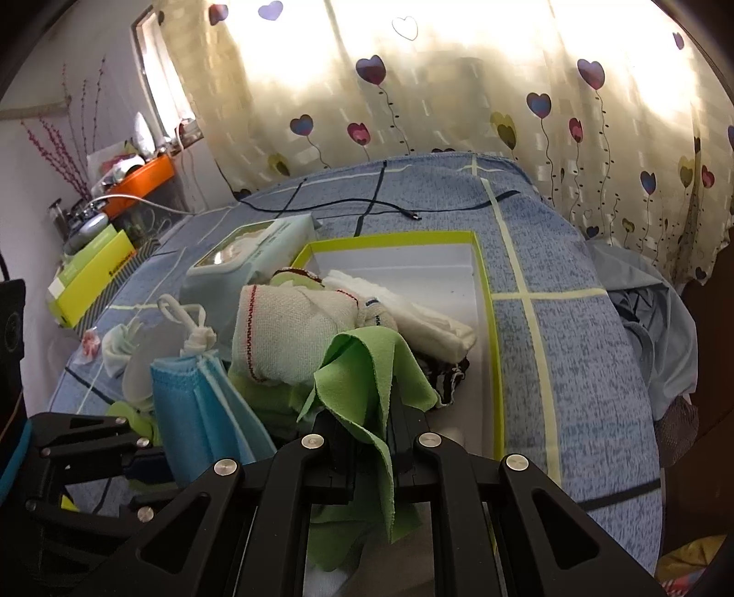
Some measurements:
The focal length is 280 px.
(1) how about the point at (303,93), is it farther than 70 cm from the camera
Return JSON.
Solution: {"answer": false}
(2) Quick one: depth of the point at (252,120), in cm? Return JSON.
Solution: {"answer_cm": 45.1}
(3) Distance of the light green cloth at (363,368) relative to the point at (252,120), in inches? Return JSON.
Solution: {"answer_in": 23.5}
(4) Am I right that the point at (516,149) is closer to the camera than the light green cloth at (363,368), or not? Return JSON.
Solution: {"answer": false}
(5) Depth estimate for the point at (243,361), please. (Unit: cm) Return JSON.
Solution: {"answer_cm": 11.3}
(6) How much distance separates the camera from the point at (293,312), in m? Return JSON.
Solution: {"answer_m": 0.114}
